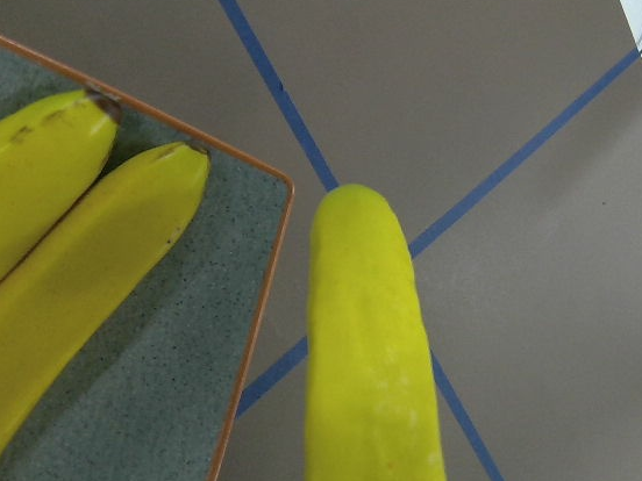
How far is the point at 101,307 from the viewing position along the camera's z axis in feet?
0.670

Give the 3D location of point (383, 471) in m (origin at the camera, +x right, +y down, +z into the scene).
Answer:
(0.015, 0.056, 0.128)

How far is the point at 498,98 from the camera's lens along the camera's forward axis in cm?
42.0

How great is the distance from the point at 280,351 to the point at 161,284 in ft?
0.325

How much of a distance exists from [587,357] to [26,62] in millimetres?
460

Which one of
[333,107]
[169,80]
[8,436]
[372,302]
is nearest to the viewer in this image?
[372,302]

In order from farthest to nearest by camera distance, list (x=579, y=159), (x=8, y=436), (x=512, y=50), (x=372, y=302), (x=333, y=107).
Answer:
(x=579, y=159)
(x=512, y=50)
(x=333, y=107)
(x=8, y=436)
(x=372, y=302)

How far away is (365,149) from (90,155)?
0.192 meters

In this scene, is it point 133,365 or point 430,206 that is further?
point 430,206

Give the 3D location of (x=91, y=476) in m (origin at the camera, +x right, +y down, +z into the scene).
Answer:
(-0.092, 0.095, 0.216)

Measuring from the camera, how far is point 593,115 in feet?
1.596

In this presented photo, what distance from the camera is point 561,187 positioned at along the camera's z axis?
0.456m

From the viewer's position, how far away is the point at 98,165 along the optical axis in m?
0.203

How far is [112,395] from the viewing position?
22.7 centimetres

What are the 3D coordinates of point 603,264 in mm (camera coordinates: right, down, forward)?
(254, 21, 481)

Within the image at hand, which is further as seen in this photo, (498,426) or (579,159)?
(579,159)

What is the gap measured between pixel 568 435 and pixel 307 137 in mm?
331

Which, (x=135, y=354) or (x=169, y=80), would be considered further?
(x=169, y=80)

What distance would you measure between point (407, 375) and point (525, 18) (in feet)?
1.302

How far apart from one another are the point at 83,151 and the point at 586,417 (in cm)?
44.9

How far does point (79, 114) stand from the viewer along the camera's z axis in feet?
0.636

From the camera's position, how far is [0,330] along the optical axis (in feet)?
0.611

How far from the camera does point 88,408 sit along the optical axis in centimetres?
22.4
